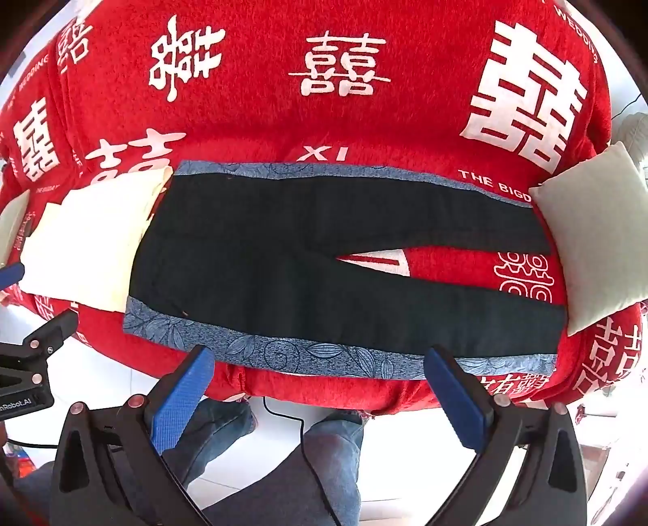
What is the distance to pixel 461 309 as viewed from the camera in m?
0.334

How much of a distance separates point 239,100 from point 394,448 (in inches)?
42.60

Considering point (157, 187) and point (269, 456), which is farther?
point (269, 456)

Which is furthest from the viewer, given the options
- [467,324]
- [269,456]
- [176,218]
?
[269,456]

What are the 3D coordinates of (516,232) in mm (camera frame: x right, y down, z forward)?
(411, -91, 390)

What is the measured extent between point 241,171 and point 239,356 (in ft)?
1.119

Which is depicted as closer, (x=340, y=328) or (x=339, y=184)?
(x=340, y=328)

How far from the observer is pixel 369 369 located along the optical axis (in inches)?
12.50

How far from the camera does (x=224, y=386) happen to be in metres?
0.366

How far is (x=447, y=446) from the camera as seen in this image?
669 mm

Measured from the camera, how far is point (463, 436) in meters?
0.069

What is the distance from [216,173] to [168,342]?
32.6cm

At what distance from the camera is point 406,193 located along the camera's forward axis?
41.6cm

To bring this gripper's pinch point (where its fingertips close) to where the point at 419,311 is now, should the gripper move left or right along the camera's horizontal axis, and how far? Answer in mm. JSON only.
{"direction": "right", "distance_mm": 142}

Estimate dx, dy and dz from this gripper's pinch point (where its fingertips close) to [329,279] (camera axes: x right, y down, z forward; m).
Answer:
(0.014, -0.032, 0.220)

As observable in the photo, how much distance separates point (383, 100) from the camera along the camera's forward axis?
383 millimetres

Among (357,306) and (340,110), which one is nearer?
(357,306)

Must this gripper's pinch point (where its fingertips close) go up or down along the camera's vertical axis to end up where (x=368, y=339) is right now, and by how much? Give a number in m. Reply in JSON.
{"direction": "down", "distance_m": 0.049}

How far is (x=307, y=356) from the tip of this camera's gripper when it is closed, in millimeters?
214

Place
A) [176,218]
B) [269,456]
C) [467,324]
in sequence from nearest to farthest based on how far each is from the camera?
[467,324], [176,218], [269,456]

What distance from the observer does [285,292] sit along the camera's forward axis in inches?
13.64

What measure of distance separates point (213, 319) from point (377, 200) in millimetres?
330

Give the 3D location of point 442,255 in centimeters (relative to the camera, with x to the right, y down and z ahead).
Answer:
(20.3, -3.5, 37.3)

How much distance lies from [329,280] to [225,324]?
161mm

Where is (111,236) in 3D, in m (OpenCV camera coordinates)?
(-0.431, -0.083, 0.380)

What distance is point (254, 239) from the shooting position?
0.380 metres

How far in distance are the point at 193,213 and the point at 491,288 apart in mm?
537
